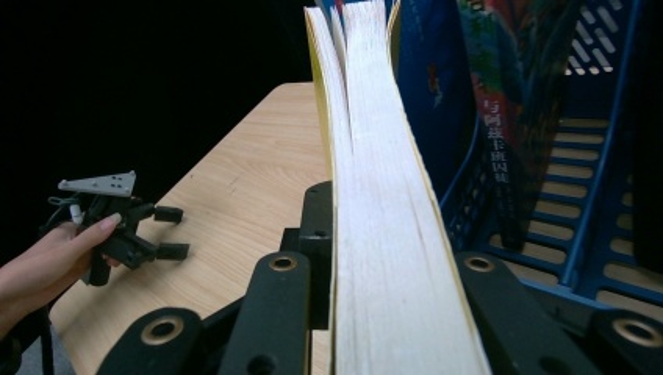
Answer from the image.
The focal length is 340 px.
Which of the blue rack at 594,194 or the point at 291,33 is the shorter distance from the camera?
blue rack at 594,194
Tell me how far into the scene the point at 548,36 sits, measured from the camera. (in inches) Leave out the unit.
9.8
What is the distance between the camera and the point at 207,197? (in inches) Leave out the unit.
22.1
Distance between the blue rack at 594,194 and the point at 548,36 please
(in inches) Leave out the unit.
4.9
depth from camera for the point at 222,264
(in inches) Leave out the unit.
17.0
